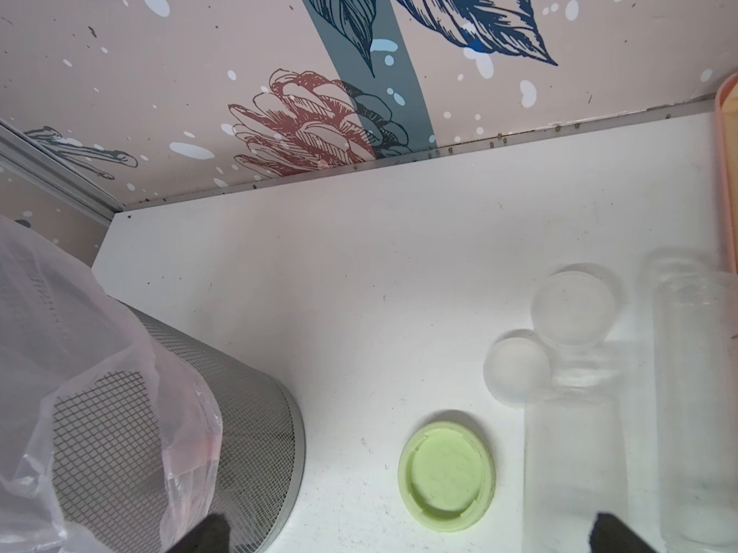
Query: closer to the fingertips — the pale green lid located at (449, 471) or the tall tube jar located at (709, 408)?
Result: The pale green lid
Query: which direction does the pink tray located at (732, 226) need to be dragged to reach the pale green lid located at (449, 471), right or left?
Result: Left
Query: To avoid the pink tray located at (732, 226), does the gripper need to move down or up in the image?
Result: Down
